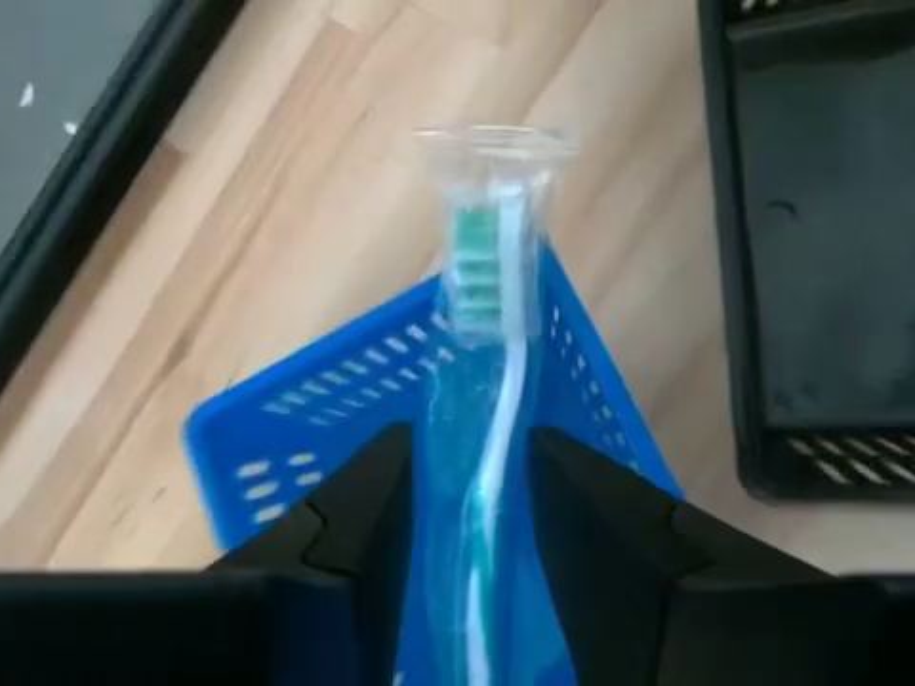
Please estimate how far the black basket at <870, 248> lies ahead of the gripper tips along its pointing axis. Give it in centimeters. Tell me briefly.
Close to 7.9cm.
Please estimate how far the blue tray at <298, 420> lies ahead of the gripper tips along its pointing axis. Give it in centimeters. Tell me briefly.
Close to 8.8cm.
Where is the blue tray at <298, 420> left-right relative to the gripper fingers, and how far? Give it in centimeters. Tell me briefly.
About 5.0cm to the left.
To center the black basket at <870, 248> on the gripper's axis, what sideways and vertical motion is required? Give it in centimeters. Answer in a sentence.
Move 12.0cm to the right and 2.2cm up.
